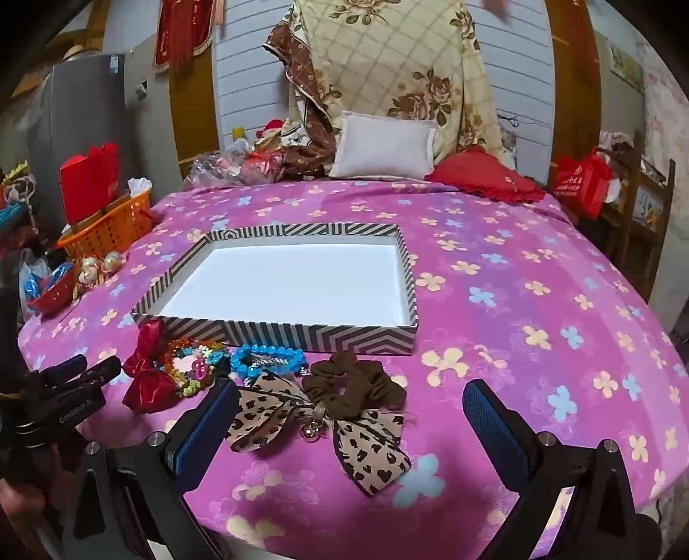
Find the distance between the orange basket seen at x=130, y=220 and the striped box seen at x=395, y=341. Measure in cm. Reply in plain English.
Straight-line distance, the orange basket seen at x=130, y=220 to the striped box seen at x=395, y=341: 74 cm.
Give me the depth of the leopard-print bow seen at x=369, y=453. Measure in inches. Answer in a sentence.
From where the picture was taken, the leopard-print bow seen at x=369, y=453 is about 6 in away.
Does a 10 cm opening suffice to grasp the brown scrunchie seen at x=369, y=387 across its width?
yes
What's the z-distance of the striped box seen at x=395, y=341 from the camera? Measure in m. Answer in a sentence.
The striped box seen at x=395, y=341 has a depth from the camera of 0.23 m.
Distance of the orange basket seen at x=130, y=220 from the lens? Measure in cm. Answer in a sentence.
The orange basket seen at x=130, y=220 has a depth from the camera of 51 cm.
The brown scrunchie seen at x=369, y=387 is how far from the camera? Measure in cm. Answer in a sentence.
The camera is separated from the brown scrunchie seen at x=369, y=387 by 17 cm.
